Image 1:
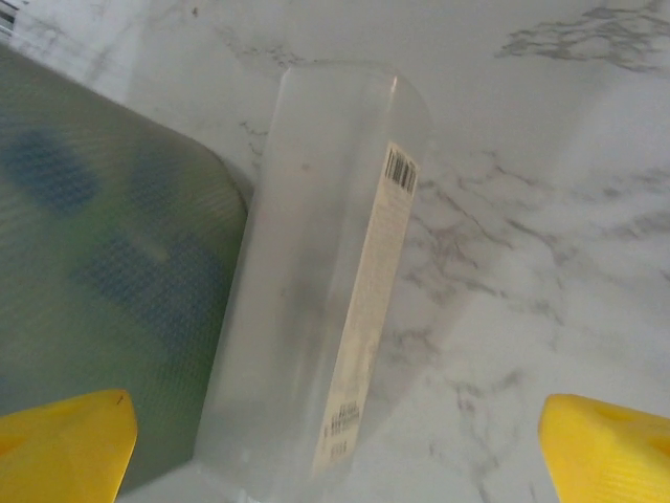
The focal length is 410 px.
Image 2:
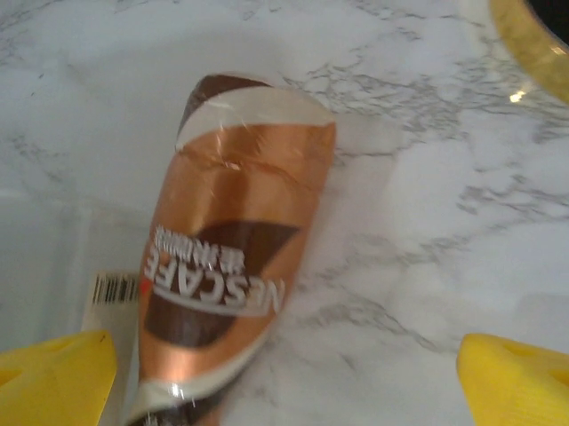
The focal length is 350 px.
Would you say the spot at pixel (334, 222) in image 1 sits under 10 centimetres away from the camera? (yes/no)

No

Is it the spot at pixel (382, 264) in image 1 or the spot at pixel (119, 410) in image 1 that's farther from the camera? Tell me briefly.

My answer is the spot at pixel (382, 264) in image 1.

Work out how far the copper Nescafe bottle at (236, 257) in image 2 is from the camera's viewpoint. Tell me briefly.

Close to 11.0 centimetres.

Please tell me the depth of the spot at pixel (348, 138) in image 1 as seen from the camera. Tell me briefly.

15.5 centimetres or so.

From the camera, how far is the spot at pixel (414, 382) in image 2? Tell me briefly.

13.9 centimetres.

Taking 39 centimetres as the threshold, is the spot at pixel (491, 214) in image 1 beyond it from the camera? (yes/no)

No

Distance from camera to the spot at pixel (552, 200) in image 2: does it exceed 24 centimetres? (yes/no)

No

